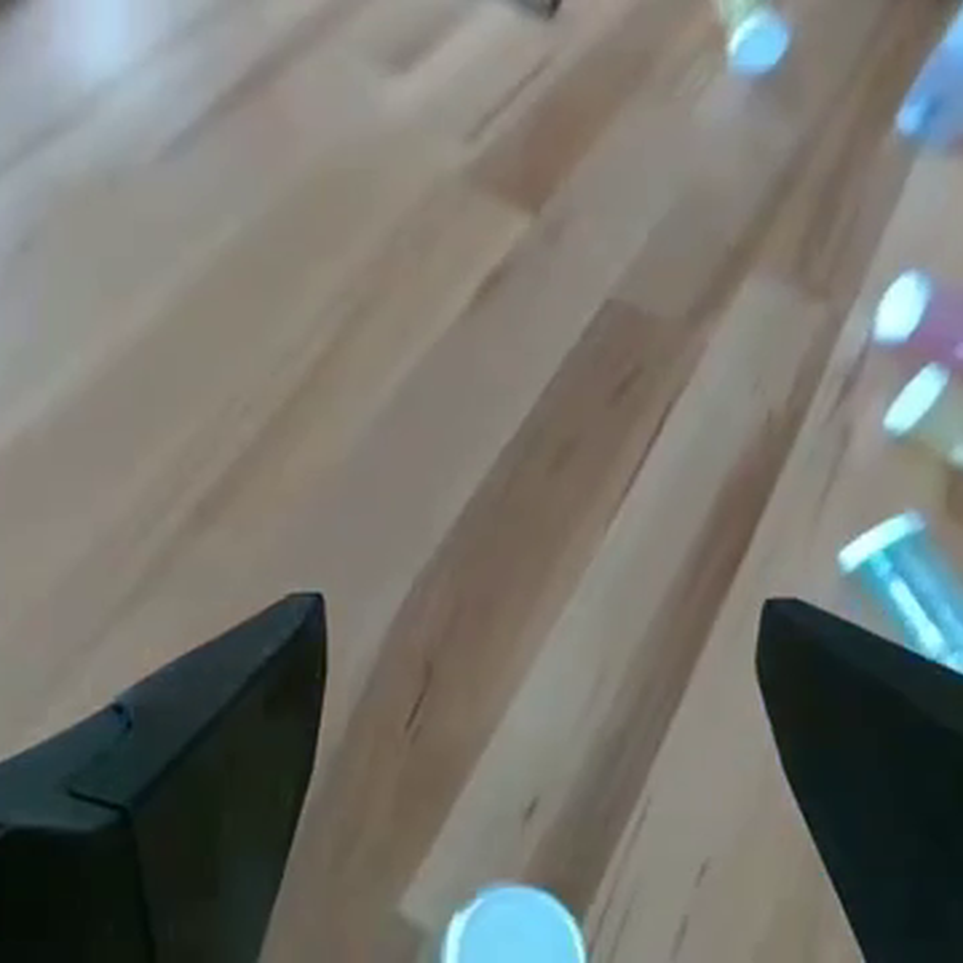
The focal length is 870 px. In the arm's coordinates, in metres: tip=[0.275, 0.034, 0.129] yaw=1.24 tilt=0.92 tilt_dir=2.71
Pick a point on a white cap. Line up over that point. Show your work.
White cap: pixel (918, 397)
Spot straight below the gripper: (450, 843)
Gap right in the image ≈ 0.164 m
Gap up in the image ≈ 0.153 m
Image right, in the arm's axes = (cos(yaw), sin(yaw)) = (cos(1.24), sin(1.24)) = (0.325, 0.946)
Image up, in the arm's axes = (-sin(yaw), cos(yaw)) = (-0.946, 0.325)
Move = gap right × image right + gap up × image up = 0.164 × (0.325, 0.946) + 0.153 × (-0.946, 0.325) = (-0.091, 0.205) m
Target = tip + move = (0.275, 0.034) + (-0.091, 0.205) = (0.184, 0.239) m
Length of the move = √((-0.091)² + 0.205²) = 0.224 m
Already lined up (within 0.02 m)? 0.224 ≥ 0.02, so no
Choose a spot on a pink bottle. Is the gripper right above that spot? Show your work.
Pink bottle: pixel (942, 322)
Spot straight below the gripper: (450, 843)
Gap right in the image ≈ 0.185 m
Gap up in the image ≈ 0.191 m
Image right, in the arm's axes = (cos(yaw), sin(yaw)) = (cos(1.24), sin(1.24)) = (0.325, 0.946)
Image up, in the arm's axes = (-sin(yaw), cos(yaw)) = (-0.946, 0.325)
Move = gap right × image right + gap up × image up = 0.185 × (0.325, 0.946) + 0.191 × (-0.946, 0.325) = (-0.121, 0.237) m
Target = tip + move = (0.275, 0.034) + (-0.121, 0.237) = (0.154, 0.271) m
Length of the move = √((-0.121)² + 0.237²) = 0.266 m
Lined up (within 0.02 m)? 0.266 ≥ 0.02, so no
